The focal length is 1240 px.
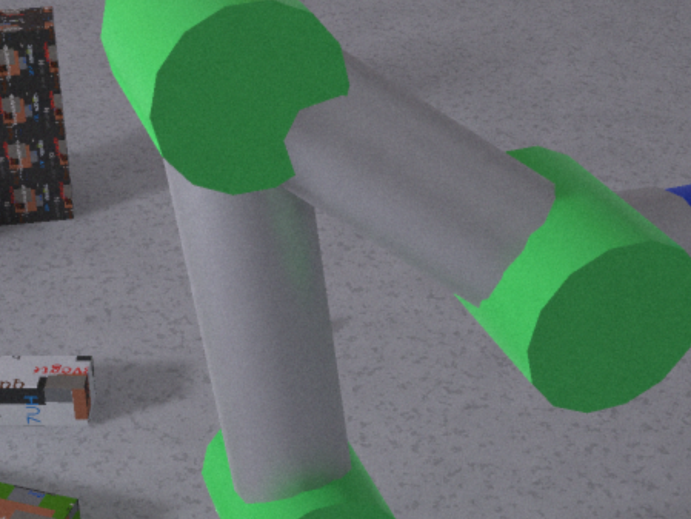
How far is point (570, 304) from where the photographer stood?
53.3 centimetres

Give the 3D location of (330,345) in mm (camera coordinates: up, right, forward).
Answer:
(-44, -8, 639)

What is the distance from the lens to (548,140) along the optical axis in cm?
145.3

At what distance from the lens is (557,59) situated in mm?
1663

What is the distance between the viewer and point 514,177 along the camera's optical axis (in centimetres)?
55.7

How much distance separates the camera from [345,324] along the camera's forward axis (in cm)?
112.6

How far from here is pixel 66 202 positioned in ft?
4.15

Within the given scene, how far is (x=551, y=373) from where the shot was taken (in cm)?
55.0

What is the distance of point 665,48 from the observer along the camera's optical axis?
169.9cm

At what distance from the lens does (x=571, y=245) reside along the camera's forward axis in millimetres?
537

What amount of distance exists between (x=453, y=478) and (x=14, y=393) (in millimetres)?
349

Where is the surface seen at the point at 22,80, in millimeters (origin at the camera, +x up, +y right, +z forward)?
(174, -314, 1188)

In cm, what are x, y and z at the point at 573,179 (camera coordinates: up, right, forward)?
(3.7, 10.4, 57.8)
